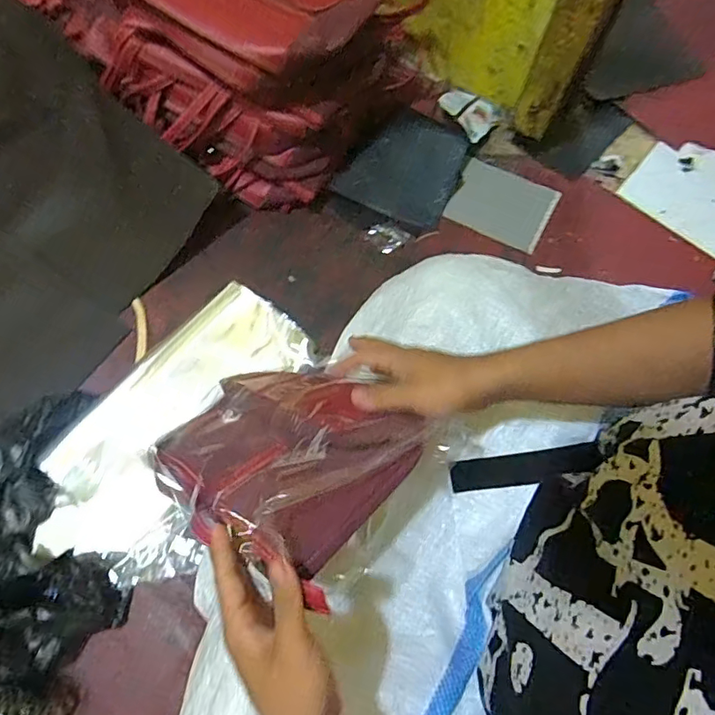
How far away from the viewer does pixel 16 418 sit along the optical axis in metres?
0.69

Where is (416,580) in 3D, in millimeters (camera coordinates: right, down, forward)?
(58, 221, 520)

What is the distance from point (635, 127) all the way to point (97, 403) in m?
1.04

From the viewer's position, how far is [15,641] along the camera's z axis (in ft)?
1.93

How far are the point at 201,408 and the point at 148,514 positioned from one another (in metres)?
0.15

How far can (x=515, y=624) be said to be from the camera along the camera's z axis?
38.6 cm

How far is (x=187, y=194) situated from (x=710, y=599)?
2.774 ft

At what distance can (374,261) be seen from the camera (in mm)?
835

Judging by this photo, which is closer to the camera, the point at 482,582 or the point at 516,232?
the point at 482,582

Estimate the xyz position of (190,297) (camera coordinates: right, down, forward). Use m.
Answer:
(-0.262, -0.095, 0.825)

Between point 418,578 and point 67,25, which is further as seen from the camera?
point 67,25

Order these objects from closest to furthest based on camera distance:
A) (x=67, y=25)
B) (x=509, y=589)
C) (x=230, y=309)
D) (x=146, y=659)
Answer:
(x=509, y=589) < (x=146, y=659) < (x=230, y=309) < (x=67, y=25)

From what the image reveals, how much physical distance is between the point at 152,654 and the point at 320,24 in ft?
2.75

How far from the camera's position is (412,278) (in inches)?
25.33

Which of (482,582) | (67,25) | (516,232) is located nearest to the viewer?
(482,582)

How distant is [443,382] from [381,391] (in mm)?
52

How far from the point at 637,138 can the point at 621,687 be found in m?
0.98

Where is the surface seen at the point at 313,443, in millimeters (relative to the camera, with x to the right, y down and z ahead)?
(-36, 70, 430)

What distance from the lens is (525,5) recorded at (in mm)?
757

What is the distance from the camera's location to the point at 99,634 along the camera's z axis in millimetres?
630

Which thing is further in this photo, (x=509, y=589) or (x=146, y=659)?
(x=146, y=659)

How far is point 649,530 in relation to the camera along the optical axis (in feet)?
0.91

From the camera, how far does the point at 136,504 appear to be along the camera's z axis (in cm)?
67.6
